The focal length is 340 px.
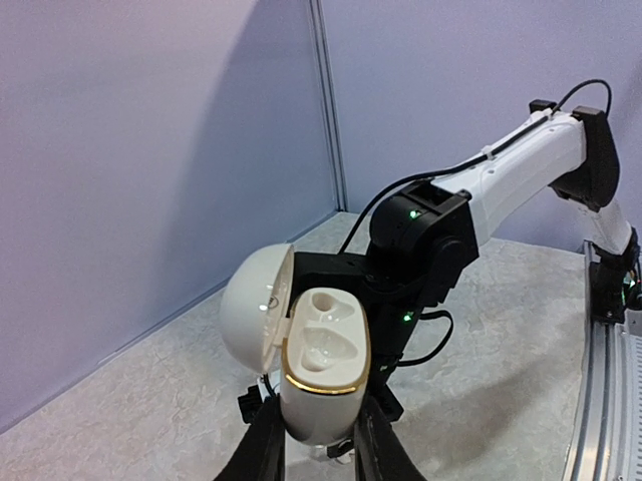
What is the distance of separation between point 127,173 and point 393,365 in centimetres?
55.3

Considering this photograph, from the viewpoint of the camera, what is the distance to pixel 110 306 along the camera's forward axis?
0.567 m

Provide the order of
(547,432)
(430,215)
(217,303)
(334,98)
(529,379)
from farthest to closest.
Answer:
(334,98) > (217,303) > (529,379) > (547,432) > (430,215)

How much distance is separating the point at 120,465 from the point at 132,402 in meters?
0.122

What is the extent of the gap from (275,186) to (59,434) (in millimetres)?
734

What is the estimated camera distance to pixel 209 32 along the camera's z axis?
0.623m

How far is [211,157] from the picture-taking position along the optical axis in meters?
0.701

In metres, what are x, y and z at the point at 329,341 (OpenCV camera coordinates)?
(0.003, 0.027, 0.086)

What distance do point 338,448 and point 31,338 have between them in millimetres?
549

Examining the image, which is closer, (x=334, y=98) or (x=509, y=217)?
(x=509, y=217)

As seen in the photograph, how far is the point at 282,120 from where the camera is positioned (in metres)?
0.849

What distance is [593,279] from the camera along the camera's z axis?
52.0 centimetres

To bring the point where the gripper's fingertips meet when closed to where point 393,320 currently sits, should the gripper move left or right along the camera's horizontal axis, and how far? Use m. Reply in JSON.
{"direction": "right", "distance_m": 0.059}

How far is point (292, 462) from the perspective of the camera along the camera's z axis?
1.148 feet

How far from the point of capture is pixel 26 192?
1.358 ft

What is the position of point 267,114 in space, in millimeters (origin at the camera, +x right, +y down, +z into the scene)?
(-126, -301, 806)

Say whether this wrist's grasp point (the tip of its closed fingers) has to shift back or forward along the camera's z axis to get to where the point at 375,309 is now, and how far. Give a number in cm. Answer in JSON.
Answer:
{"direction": "forward", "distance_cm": 16.4}

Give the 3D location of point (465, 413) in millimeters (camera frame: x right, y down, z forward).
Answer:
(190, 228, 371)

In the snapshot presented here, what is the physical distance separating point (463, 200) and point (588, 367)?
38.9 centimetres

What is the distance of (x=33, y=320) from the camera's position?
1.454ft

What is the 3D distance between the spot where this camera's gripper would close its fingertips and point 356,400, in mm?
23

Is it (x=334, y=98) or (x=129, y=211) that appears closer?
(x=129, y=211)

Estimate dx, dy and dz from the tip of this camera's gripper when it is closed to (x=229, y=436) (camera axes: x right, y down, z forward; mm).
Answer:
(-119, 214, 298)

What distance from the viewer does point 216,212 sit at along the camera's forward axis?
73.8 cm

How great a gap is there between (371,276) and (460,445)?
26.9cm

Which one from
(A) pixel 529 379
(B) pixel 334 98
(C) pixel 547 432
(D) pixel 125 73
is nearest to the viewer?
(C) pixel 547 432

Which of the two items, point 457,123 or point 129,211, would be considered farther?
point 457,123
